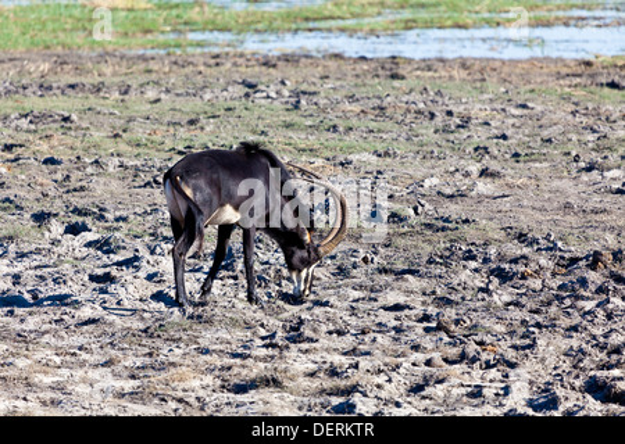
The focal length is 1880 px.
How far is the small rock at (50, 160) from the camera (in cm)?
2489.1
